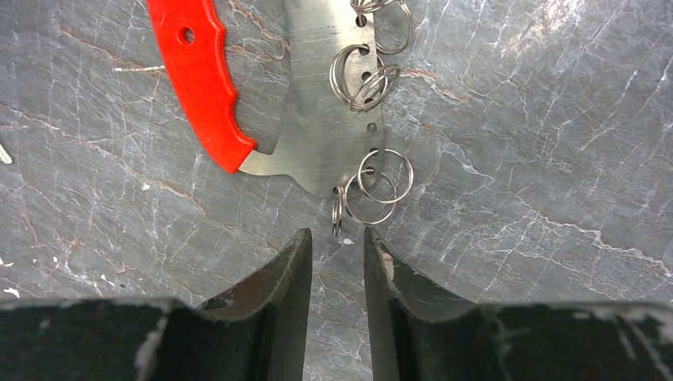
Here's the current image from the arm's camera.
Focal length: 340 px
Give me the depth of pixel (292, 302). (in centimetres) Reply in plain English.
The camera's distance to pixel (292, 302) comes out to 8.6 cm.

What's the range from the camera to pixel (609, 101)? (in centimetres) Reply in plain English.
The estimated depth of pixel (609, 101) from the camera is 12.5 cm.

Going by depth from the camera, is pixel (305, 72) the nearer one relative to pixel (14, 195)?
yes

